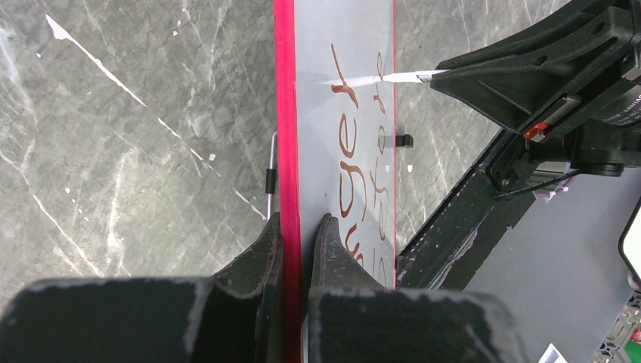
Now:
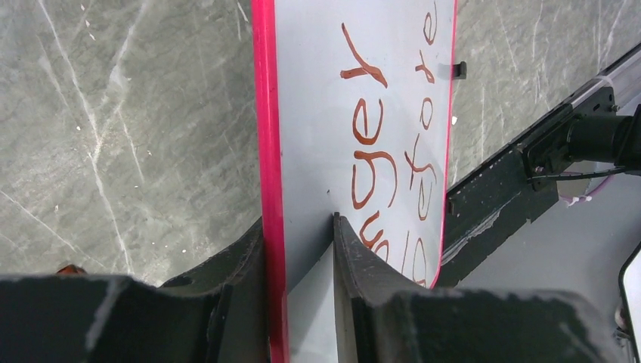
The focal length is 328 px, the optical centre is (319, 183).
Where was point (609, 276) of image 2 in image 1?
[610, 248]
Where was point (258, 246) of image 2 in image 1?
on the gripper
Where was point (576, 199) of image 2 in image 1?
[553, 193]
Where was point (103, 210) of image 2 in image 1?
hidden
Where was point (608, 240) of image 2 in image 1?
[599, 215]
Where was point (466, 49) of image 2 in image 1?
[404, 104]
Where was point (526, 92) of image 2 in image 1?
[475, 118]
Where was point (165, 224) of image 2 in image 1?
hidden
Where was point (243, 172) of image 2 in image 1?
hidden
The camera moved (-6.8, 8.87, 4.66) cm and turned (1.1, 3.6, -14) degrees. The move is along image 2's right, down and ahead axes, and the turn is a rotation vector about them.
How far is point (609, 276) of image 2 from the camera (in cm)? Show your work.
Same point in image 1: (610, 248)
Lens distortion: small
Corrected for the turn = (610, 248) rotated by (-1.1, -3.6, 14) degrees = (553, 314)
Parallax in x = 553 - 609 = -56 px
Pixels from centre = 553 - 319 = 234 px
Depth = (focal length × move right - pixels from centre × move ahead) / parallax = (328 × (-6.8) - 234 × 4.66) / (-56) = (-2230.4 - 1090.44) / (-56) = -3320.84 / (-56) = 59.3 cm
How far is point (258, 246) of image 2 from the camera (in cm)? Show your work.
Same point in image 1: it moves with the camera, so can't triangulate
Estimated depth ≈ 10.6 cm
